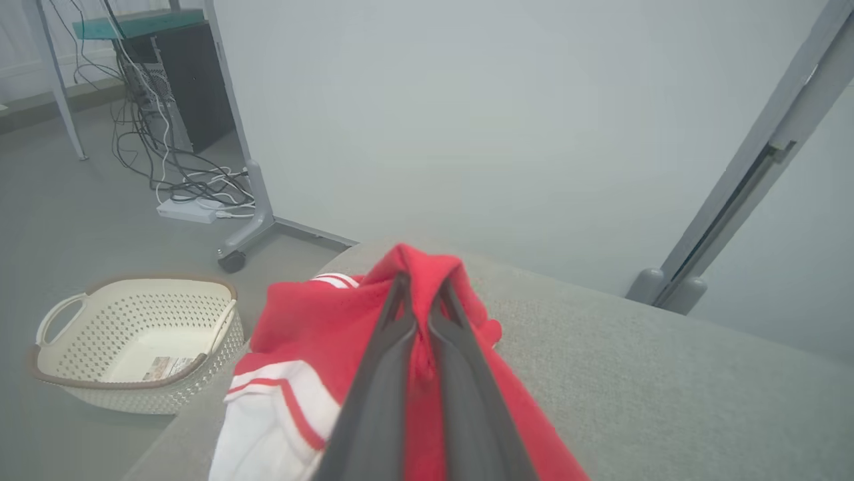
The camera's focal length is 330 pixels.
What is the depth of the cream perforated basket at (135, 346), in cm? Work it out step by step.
Physical size: about 23.1 cm
Opposite edges: (133, 412), (139, 277)
Size in the image = sqrt((139 - 133)^2 + (412 - 277)^2) = 135 px
Depth = focal length * physical size / size in the image = 330 * 23.1 / 135 = 56.5 cm
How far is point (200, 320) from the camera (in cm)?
62.2
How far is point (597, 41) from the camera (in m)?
0.429
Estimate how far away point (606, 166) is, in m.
0.516
